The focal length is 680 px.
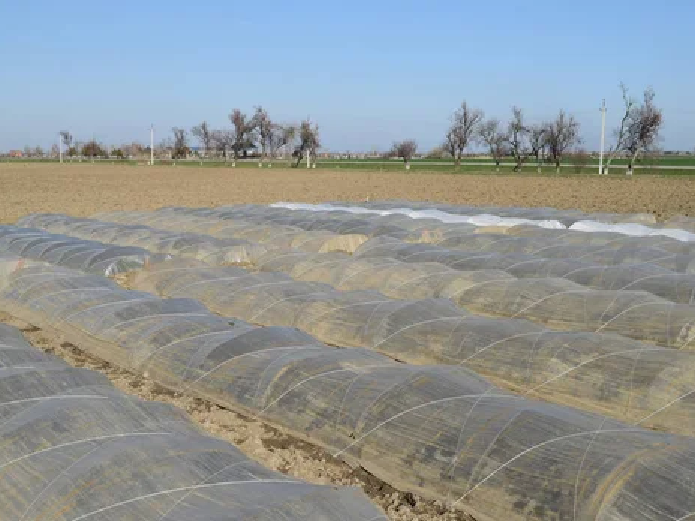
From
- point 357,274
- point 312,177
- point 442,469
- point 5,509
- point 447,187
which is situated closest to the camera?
point 5,509

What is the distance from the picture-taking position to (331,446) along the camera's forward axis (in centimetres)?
635

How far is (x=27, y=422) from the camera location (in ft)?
17.5

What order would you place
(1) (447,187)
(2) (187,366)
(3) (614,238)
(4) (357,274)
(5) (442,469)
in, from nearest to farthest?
(5) (442,469), (2) (187,366), (4) (357,274), (3) (614,238), (1) (447,187)

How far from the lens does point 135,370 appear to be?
27.6 ft

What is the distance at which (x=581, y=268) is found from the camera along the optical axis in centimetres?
1250

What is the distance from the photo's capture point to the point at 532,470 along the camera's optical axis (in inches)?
205

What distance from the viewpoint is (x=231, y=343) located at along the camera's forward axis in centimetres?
786

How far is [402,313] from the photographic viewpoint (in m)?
9.33

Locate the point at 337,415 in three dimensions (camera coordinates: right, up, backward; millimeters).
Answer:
(-95, -1477, -6438)

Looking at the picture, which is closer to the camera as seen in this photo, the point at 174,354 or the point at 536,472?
the point at 536,472

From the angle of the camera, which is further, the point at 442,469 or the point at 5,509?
the point at 442,469

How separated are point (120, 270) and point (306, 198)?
21.7m

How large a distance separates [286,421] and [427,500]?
1.75 m

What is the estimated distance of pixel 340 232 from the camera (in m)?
18.3

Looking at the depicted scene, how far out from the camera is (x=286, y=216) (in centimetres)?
2084

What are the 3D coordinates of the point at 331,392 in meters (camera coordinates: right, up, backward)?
(-0.16, -1.31, -6.65)

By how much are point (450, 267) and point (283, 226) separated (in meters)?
6.02

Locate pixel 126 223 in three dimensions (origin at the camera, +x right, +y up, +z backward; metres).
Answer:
(-6.81, 1.13, -20.48)

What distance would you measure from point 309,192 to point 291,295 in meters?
28.6

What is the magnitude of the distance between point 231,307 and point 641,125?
6016 centimetres

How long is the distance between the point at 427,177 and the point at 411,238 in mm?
34586
